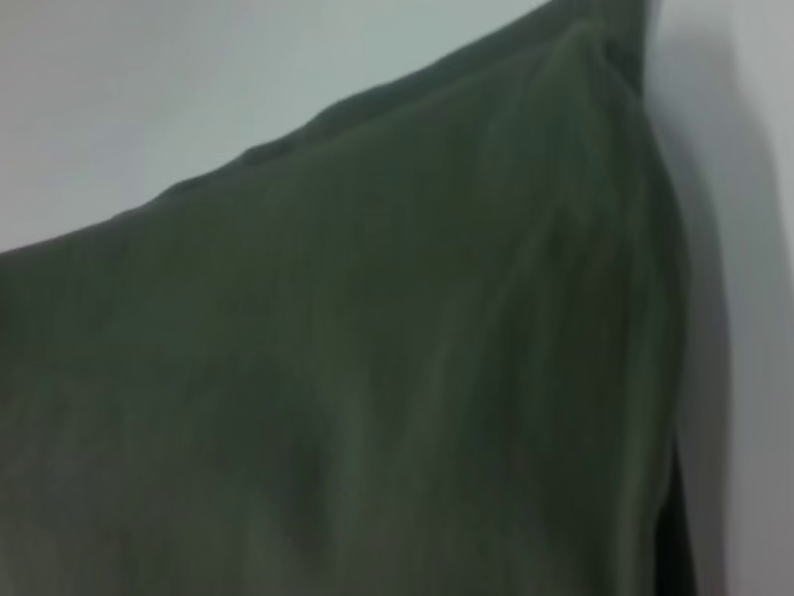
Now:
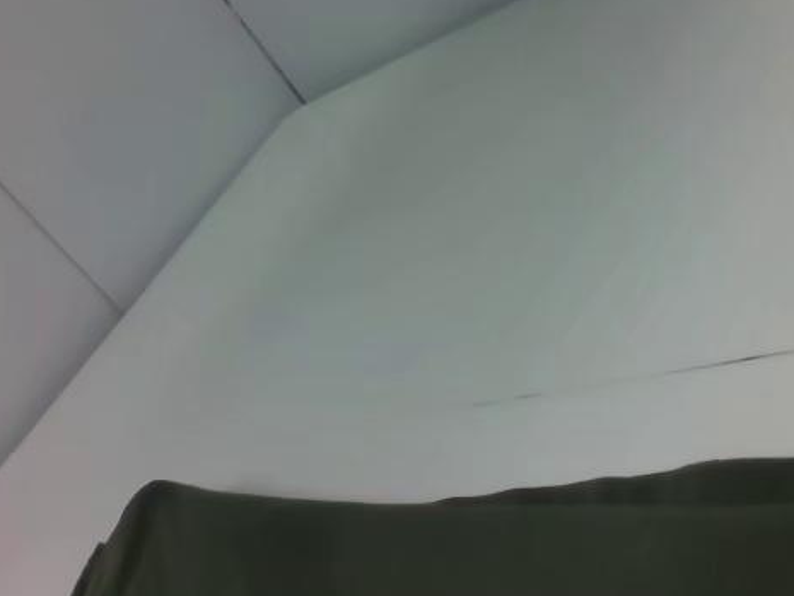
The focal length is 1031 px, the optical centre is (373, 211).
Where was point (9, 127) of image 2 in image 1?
out of view
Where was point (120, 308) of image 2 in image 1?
out of view
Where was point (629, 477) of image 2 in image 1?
[270, 140]
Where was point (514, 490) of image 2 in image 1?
[171, 186]
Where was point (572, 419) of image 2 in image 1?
[222, 106]
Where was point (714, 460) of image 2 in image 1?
[340, 101]
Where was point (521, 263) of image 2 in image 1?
out of view
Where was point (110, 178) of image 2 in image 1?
out of view
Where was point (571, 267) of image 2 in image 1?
out of view
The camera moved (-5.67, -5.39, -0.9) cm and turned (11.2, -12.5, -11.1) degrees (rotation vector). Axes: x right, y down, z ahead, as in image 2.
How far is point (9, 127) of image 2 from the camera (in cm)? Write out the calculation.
In image 1: out of view, so can't triangulate
Estimated depth ~ 103.1 cm
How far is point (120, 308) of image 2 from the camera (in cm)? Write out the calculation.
In image 1: out of view, so can't triangulate
Estimated depth ~ 108.5 cm
